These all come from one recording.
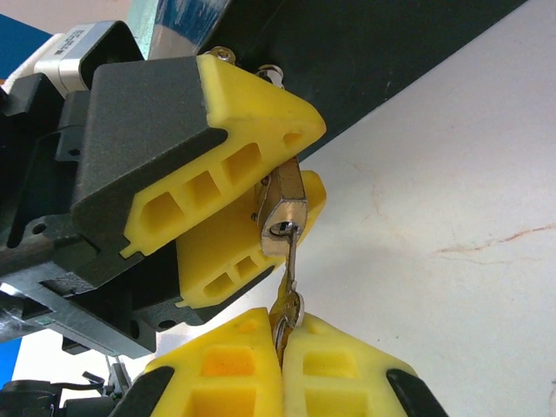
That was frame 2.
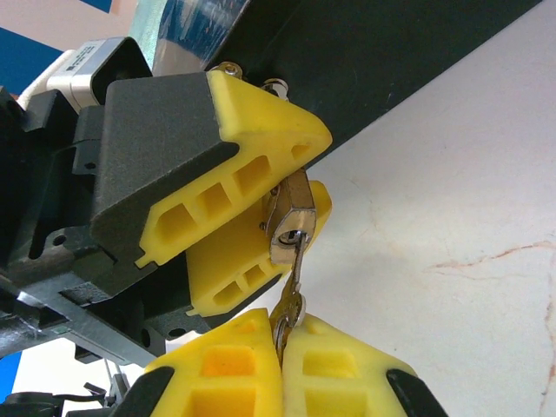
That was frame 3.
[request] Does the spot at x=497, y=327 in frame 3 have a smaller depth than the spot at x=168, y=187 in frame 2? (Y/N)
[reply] N
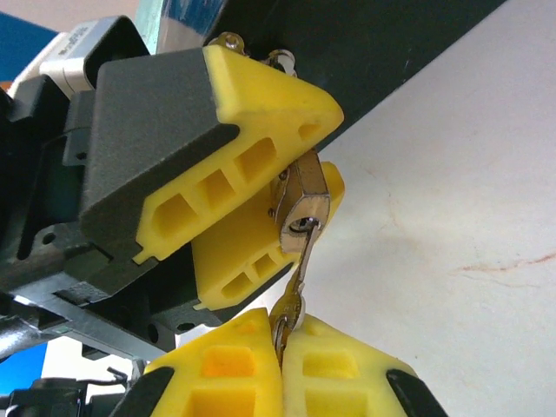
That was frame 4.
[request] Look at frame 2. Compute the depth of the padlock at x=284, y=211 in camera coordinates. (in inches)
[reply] approximately 3.8 in
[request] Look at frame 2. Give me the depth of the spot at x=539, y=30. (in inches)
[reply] approximately 4.3 in
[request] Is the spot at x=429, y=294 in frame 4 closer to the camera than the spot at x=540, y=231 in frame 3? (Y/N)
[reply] N
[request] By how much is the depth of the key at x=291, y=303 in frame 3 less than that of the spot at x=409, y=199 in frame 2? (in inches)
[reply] 1.9 in
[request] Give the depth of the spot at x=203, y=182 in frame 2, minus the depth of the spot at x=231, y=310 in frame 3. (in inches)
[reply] -1.3 in
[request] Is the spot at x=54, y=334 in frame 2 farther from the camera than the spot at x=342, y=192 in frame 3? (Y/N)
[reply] Y
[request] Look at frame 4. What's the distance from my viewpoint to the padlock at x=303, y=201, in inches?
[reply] approximately 3.5 in
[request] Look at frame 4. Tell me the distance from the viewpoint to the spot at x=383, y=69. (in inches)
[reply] approximately 5.4 in
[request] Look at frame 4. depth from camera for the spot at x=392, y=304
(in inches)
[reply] approximately 5.3 in
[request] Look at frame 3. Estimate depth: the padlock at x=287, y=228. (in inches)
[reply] approximately 4.1 in
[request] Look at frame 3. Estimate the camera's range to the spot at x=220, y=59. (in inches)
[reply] approximately 4.7 in
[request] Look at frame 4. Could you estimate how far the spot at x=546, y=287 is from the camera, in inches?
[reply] approximately 3.6 in
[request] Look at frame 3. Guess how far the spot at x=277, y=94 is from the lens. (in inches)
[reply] approximately 5.2 in
